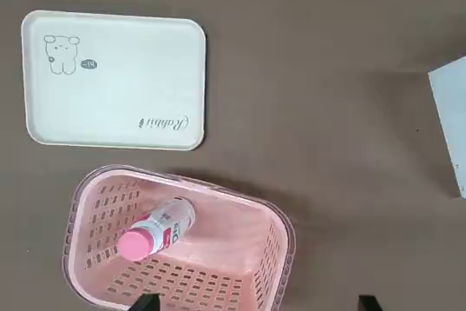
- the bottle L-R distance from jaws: 15.5 cm to the left.
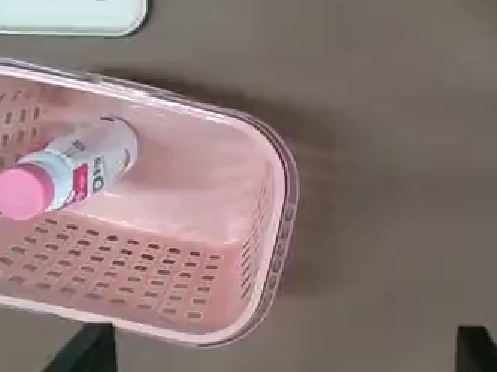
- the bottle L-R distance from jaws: 19.3 cm to the left.
